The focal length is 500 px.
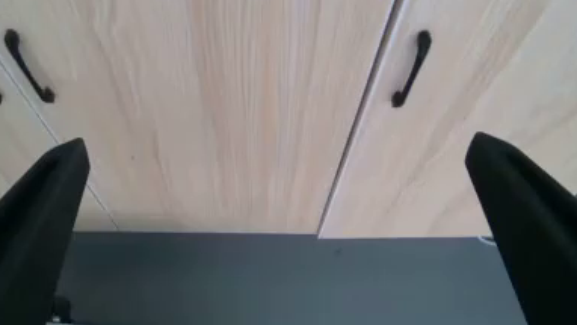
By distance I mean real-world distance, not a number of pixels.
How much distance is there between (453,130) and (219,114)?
0.303 m

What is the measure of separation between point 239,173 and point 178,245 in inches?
14.91

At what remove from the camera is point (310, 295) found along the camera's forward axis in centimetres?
104.1

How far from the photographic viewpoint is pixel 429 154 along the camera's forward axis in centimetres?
71.3

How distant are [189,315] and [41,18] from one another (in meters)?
0.690

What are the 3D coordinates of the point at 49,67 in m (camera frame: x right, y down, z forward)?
(-0.261, -0.104, 0.517)

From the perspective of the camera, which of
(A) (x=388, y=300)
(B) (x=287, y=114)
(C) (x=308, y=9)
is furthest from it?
(A) (x=388, y=300)

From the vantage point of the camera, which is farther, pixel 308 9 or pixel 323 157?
pixel 323 157

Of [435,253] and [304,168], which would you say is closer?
[304,168]

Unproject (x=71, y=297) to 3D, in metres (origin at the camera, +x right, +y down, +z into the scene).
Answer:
(-0.437, 0.271, 0.952)

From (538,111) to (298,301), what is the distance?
606 mm

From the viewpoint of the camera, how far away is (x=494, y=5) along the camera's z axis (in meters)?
0.472

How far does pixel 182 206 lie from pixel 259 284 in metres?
0.288

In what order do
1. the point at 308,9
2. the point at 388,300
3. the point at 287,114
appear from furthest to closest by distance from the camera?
the point at 388,300 > the point at 287,114 > the point at 308,9

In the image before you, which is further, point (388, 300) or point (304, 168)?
point (388, 300)

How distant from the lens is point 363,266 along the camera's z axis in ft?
3.587

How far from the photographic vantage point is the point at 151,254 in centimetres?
102.3

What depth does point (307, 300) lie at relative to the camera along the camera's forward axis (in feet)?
3.399

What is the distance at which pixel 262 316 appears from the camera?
1.003 metres

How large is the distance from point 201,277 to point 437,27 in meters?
0.724

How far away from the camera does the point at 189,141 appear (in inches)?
26.00

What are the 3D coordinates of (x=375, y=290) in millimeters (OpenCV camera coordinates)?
(183, 275, 1070)

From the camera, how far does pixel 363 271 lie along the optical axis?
108.7 centimetres
